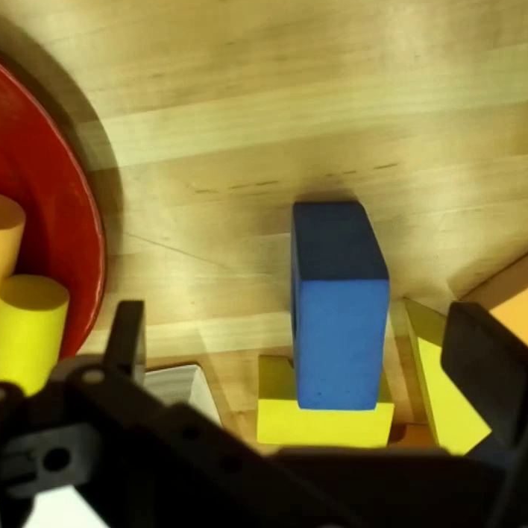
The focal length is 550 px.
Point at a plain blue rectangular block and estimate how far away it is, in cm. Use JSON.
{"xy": [338, 268], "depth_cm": 22.9}
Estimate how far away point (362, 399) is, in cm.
24.7
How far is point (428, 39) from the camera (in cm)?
24.0
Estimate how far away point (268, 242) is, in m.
0.30
